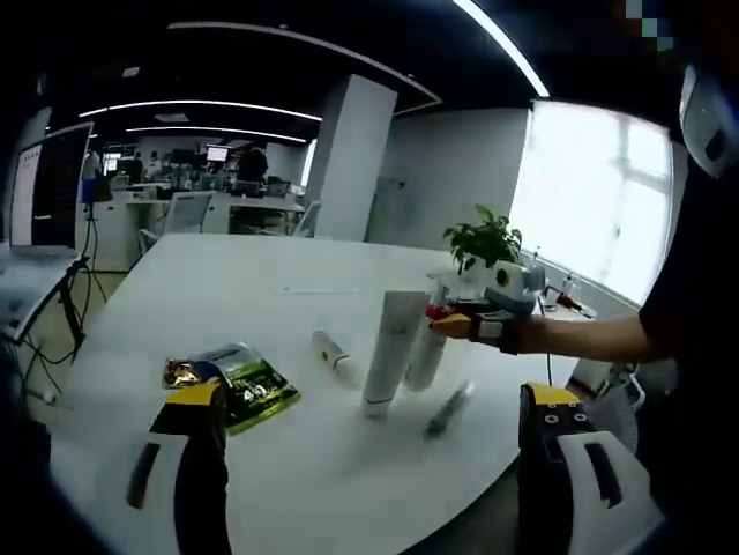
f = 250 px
Query: Depth reading at the point at (326, 219)? Answer in meters. Roughly is fine.
Result: Depth: 3.03 m.
Query: Please tell me the depth of the point at (237, 280) as seen from the camera. Answer in meters. Roughly is fine.
Result: The point at (237, 280) sits about 0.58 m away.
Query: Is the gap between the camera and the point at (274, 443) smaller than 0.14 m? True or false?
Result: false
Query: quick check: the point at (365, 335) or the point at (343, 464) closer to cam?
Result: Closer: the point at (343, 464)
Query: Give the depth of the point at (417, 394) relative to the camera. Answer in meters. Roughly is fine.
Result: The camera is 0.36 m from the point at (417, 394).
